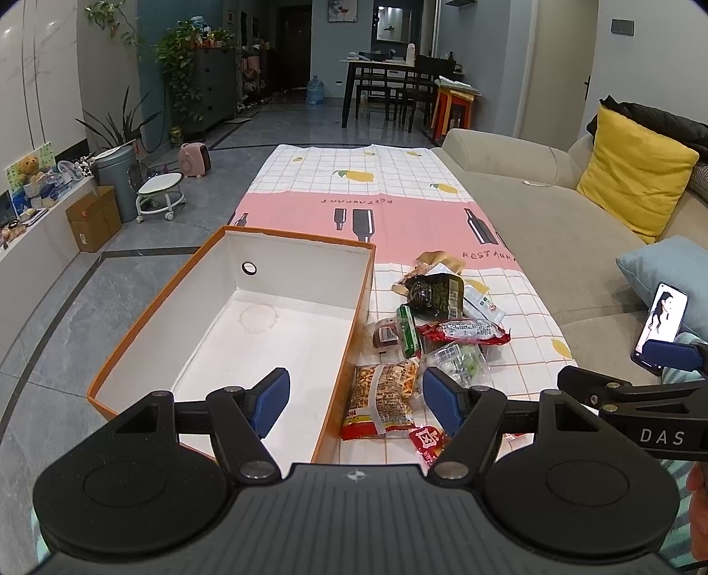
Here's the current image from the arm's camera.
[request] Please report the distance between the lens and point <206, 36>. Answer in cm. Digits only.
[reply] 236.9
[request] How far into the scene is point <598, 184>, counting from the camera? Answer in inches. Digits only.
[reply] 36.1
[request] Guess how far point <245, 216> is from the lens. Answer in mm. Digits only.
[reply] 688
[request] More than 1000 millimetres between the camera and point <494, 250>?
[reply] no
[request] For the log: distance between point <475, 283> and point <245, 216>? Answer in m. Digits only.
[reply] 0.496
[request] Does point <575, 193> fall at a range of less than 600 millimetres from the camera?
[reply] no
